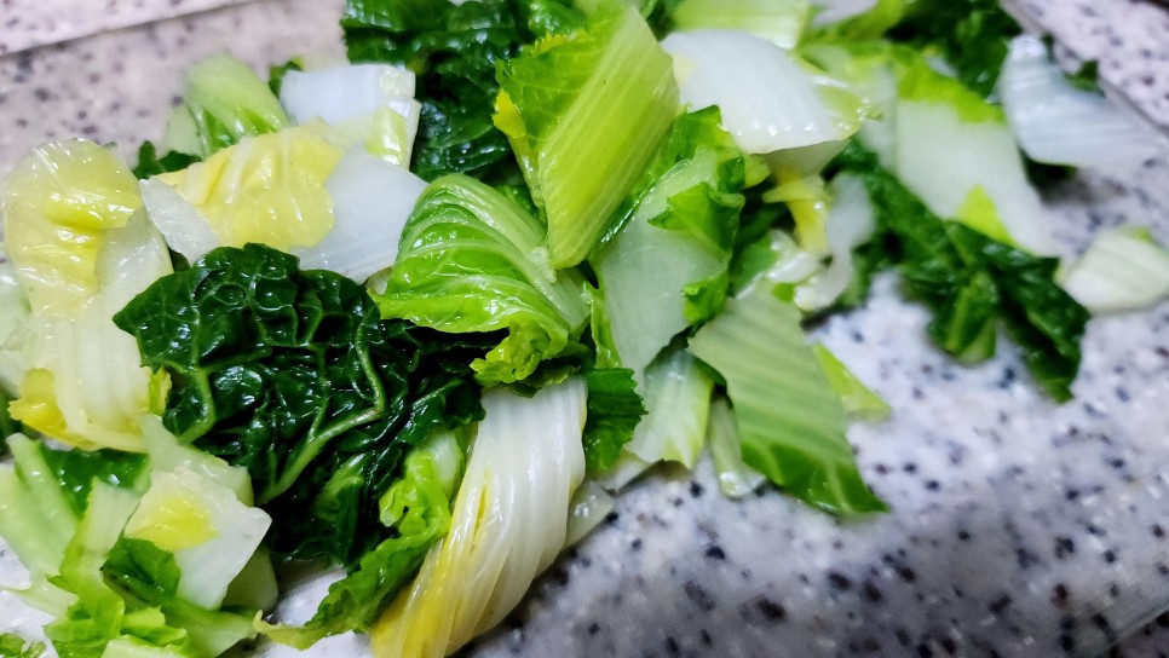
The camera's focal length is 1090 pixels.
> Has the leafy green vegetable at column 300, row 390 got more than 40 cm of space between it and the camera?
No
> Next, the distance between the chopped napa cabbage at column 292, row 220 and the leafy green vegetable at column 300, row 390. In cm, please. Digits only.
3
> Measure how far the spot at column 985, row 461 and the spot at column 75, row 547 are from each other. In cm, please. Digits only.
16
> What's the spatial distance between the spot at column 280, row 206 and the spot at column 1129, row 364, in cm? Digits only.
16
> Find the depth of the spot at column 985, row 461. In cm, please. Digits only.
20
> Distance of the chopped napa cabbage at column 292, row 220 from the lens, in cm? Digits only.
18
